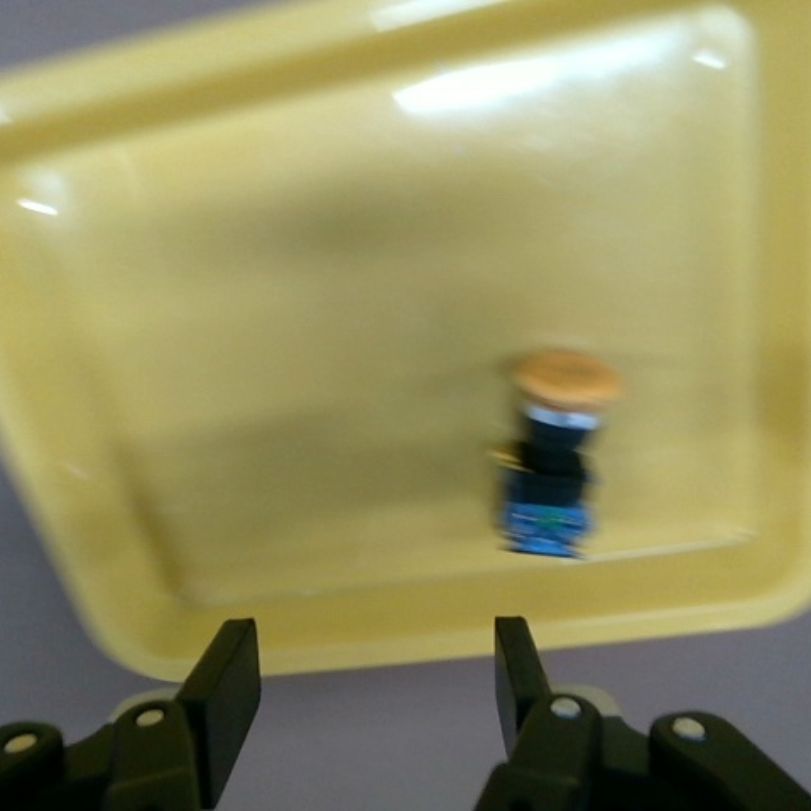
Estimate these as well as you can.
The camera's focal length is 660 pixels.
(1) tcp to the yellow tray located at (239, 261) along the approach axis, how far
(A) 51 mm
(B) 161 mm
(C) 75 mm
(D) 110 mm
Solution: D
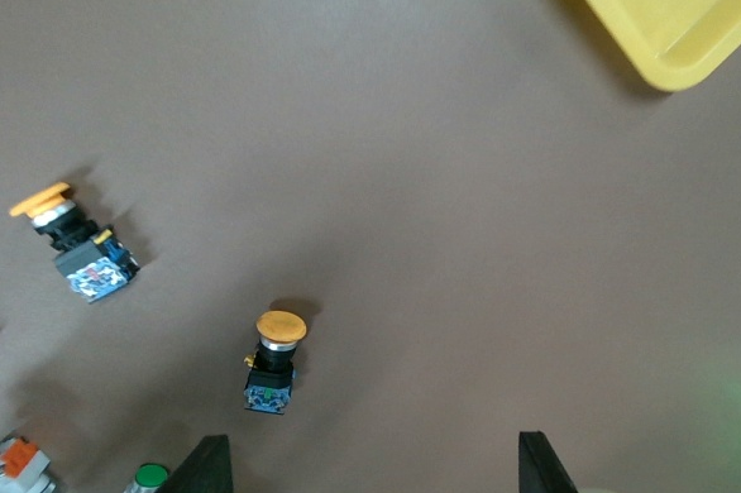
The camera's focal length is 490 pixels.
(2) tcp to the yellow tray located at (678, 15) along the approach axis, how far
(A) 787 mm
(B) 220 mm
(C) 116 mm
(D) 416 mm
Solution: B
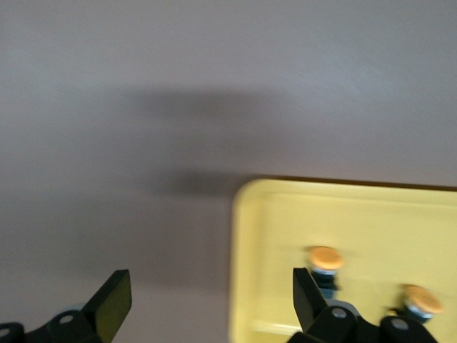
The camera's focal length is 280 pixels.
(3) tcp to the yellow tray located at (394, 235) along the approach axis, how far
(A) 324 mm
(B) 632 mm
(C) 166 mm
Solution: C
